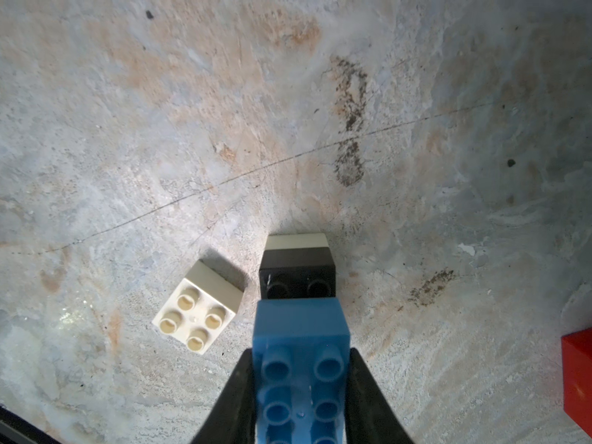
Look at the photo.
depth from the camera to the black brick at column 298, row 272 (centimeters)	10.7
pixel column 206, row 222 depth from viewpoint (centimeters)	13.5
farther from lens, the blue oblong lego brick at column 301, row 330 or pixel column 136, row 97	pixel column 136, row 97
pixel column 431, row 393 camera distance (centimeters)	17.3
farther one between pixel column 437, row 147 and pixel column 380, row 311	pixel column 380, row 311
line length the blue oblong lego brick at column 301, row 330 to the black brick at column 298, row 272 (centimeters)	2.8
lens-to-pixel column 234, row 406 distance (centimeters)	6.8
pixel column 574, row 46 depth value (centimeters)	11.8
